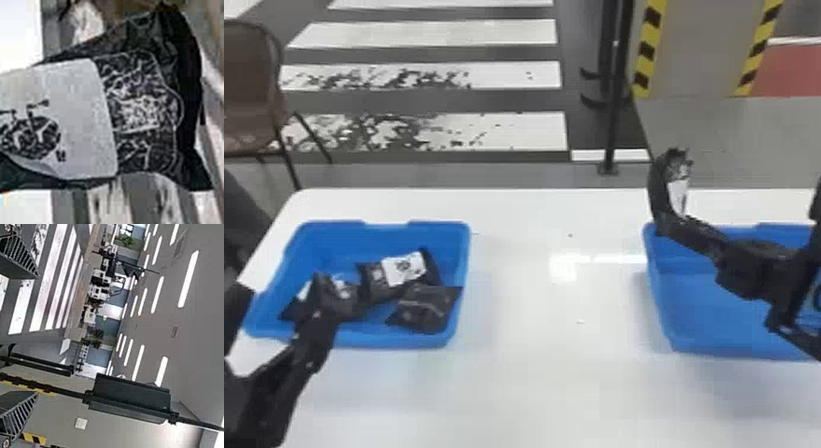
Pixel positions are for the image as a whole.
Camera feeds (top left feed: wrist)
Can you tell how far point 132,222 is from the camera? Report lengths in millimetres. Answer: 2317 millimetres
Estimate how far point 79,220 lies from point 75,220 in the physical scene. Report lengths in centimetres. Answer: 3.5 centimetres
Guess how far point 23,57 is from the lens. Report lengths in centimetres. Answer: 59.5 centimetres
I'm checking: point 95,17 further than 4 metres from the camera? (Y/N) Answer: N
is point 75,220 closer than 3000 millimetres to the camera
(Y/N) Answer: Y
